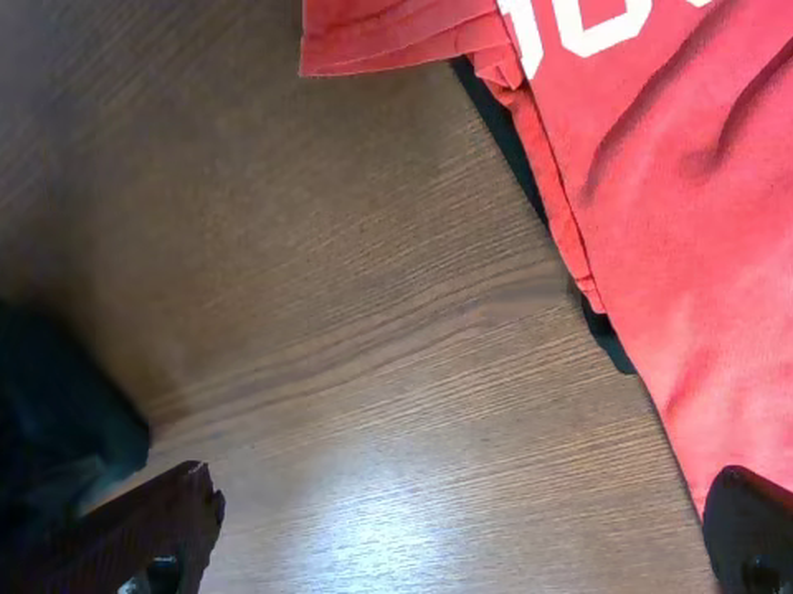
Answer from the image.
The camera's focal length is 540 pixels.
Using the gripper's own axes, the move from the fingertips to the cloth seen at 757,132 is four inches right, two inches up and four inches forward.
